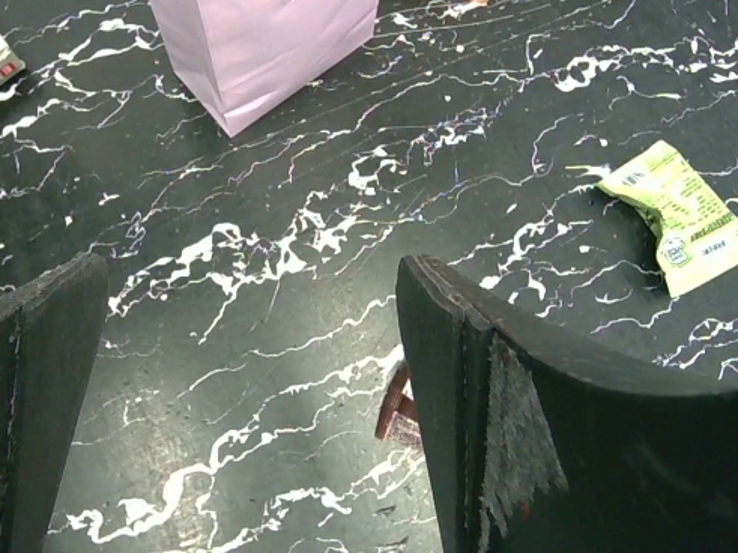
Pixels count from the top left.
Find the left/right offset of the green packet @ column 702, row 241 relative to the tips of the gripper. Looks like 0.308 meters to the right.
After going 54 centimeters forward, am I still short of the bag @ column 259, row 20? No
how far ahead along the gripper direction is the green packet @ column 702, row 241 0.154 meters forward.
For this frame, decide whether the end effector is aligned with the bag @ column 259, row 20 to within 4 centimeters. No
